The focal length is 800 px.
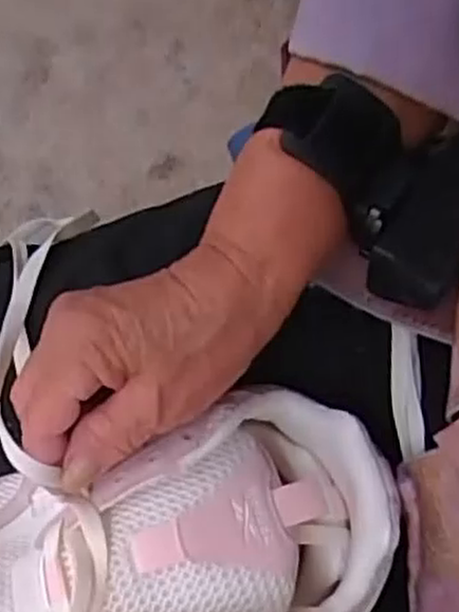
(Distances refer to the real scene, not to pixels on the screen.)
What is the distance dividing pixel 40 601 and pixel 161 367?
10.3 cm

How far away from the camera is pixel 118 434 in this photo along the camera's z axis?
0.301 meters

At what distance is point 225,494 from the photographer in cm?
31.6

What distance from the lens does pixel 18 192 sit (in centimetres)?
81.8

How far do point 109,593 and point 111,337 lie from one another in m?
0.100

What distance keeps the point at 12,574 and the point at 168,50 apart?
69.8 centimetres

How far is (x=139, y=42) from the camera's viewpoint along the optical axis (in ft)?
2.898

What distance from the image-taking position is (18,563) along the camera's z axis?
1.016 ft

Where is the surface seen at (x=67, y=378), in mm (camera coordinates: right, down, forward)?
(-60, 27, 288)

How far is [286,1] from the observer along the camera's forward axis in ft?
3.033

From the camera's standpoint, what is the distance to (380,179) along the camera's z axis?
12.41 inches

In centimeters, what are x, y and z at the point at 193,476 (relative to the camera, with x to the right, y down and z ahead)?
(-1.5, 6.9, 32.0)

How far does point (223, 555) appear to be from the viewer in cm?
30.9

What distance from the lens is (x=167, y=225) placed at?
1.336 ft

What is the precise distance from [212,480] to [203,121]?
1.985ft

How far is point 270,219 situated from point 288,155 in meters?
0.024

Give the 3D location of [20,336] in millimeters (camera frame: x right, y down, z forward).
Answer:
(-92, 14, 347)
